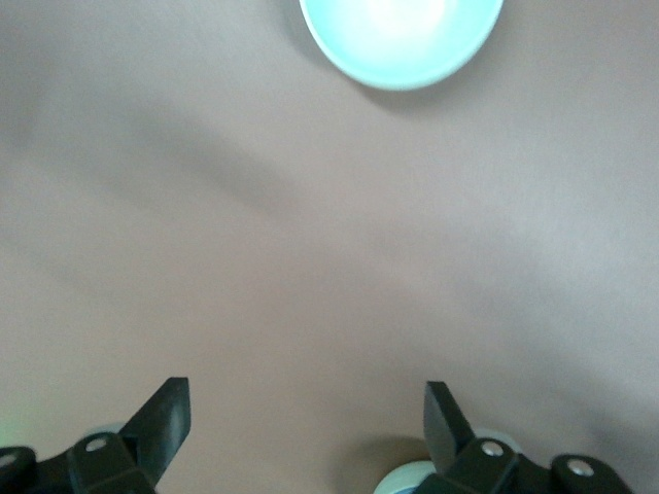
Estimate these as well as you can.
Q1. The blue bowl located at (396,45), left or right of the fingertips, and how much? Give it in cm.
A1. right: 5.9

Q2. After going 20 cm forward, am I still short of the blue bowl located at (396,45)?
A2. No.

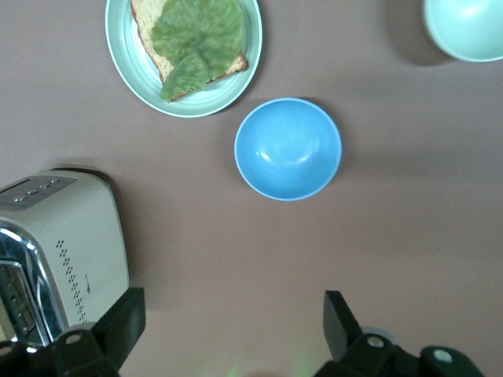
Q3. The toaster, left or right of the fingertips, and how much? Give it in cm.
A3. left: 22.9

Q4. After going 10 cm forward, am I still short of the blue bowl located at (287,145)?
A4. Yes.

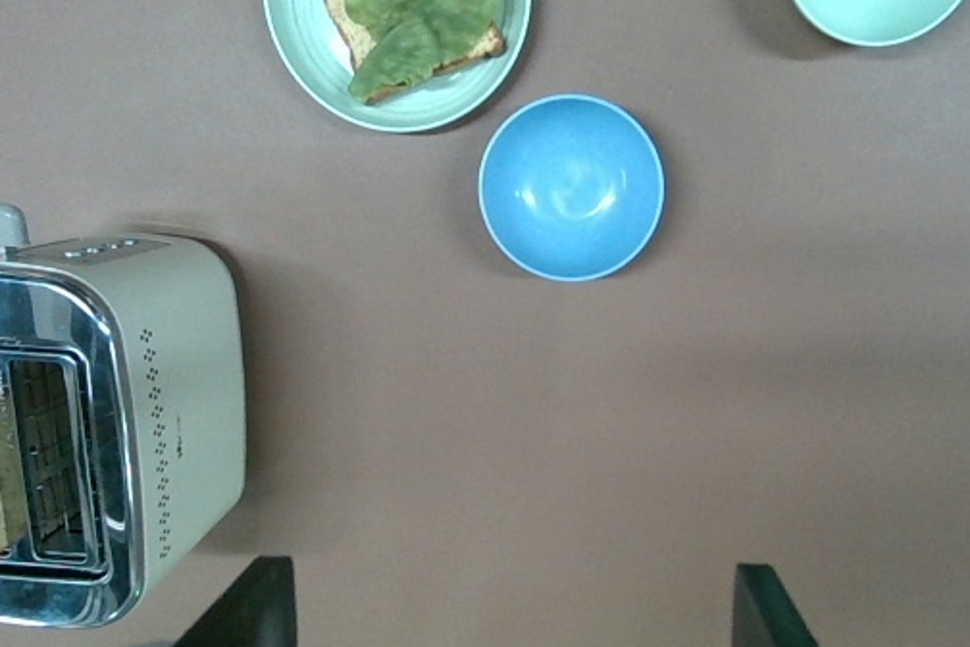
Q5. The toaster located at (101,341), left or right of the fingertips, and how much? Give it in cm.
A5. left: 27.4

Q6. After going 44 cm forward, am I still short of the toaster?
A6. No.

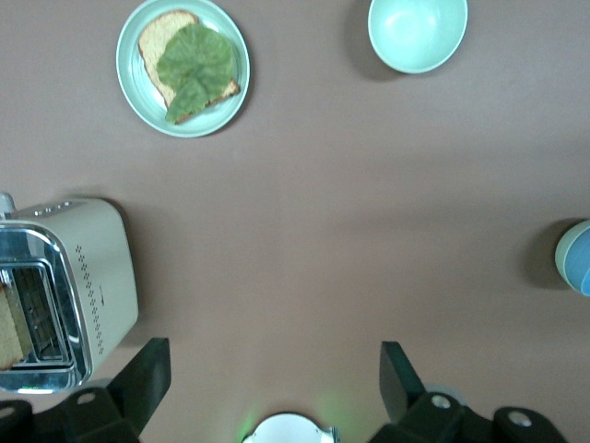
Q7. The toaster, left or right of the fingertips, and how much? Give it in cm.
A7. left: 28.6

Q8. After going 20 cm forward, am I still short of the toaster?
A8. Yes.

